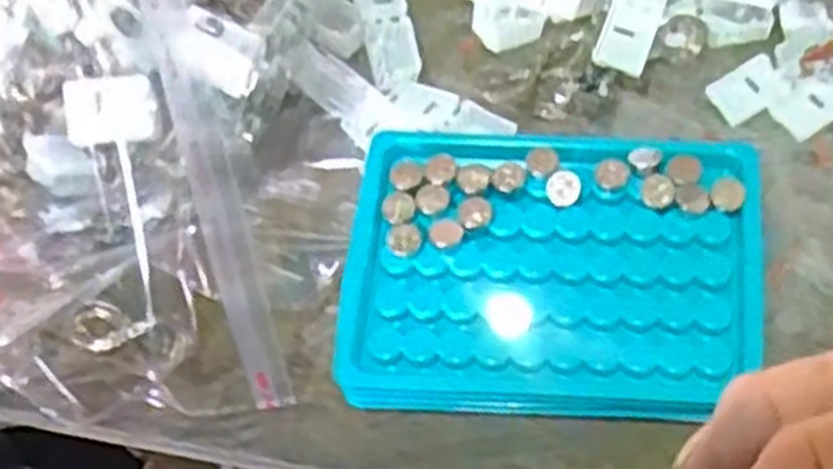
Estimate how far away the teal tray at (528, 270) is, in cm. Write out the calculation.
Endpoints: (344, 268), (763, 284)
Real span ≈ 14.1 cm
Span in the image = √((763 - 344)² + (284 - 268)²) = 419 px
Focal length ≈ 990 px
Depth = focal length · real span / span in the image = 990 · 14.1 / 419 = 33.3 cm
